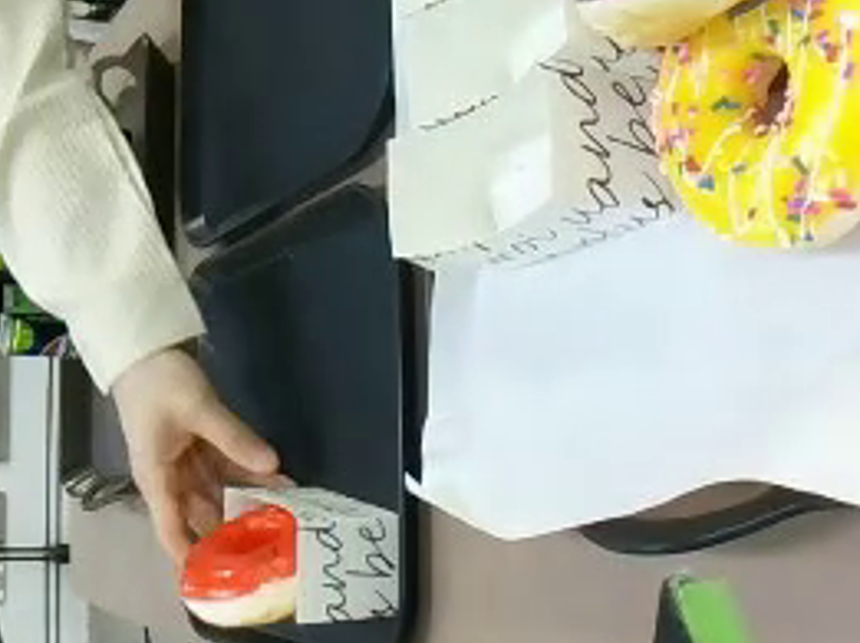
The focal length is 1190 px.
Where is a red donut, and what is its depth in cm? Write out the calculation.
Location: (238, 568)
Edges: (240, 516), (240, 624)
Size in the image = 624 − 516 = 108 px
Actual size ≈ 5.5 cm
Distance = focal length × actual size / size in the image = 1190 × 5.5 / 108 = 60.6 cm
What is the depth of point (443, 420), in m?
0.49
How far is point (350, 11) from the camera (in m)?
0.66
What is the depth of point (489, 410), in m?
0.48
